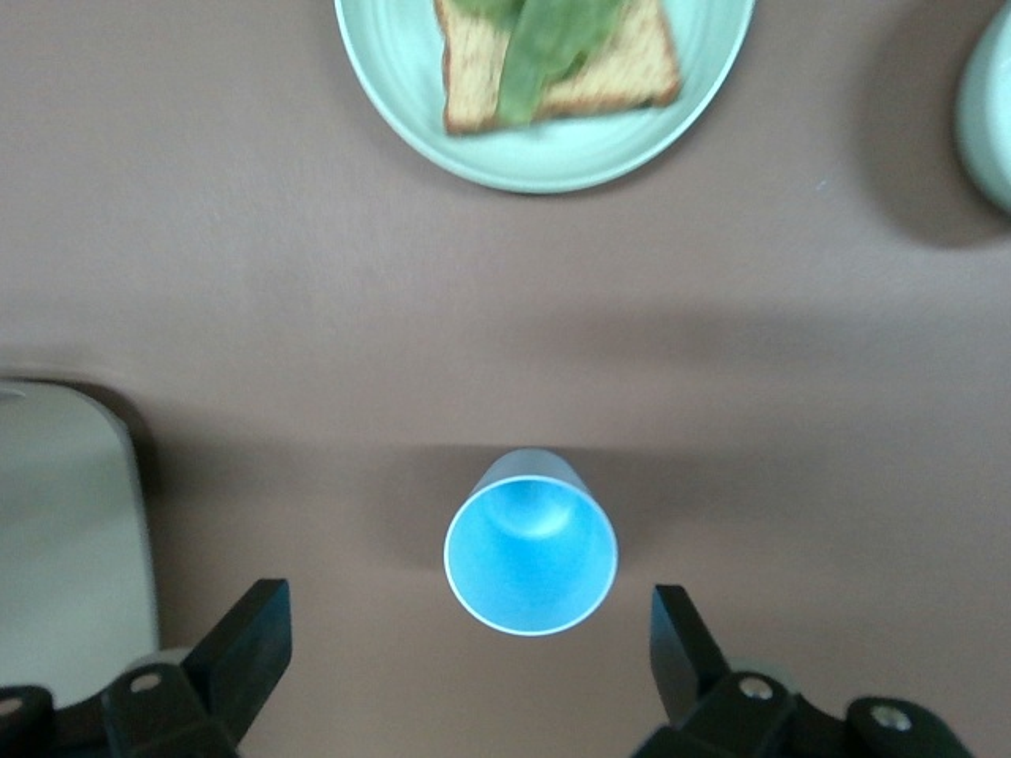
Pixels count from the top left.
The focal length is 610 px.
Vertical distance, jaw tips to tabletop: 0.188 m
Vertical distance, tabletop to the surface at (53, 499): 0.074 m
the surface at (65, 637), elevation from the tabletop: 0.083 m
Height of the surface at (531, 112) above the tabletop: 0.027 m
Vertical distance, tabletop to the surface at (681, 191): 0.000 m
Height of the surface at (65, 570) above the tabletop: 0.077 m
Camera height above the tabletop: 0.339 m
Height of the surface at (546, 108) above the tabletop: 0.020 m
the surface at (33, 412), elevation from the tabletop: 0.053 m
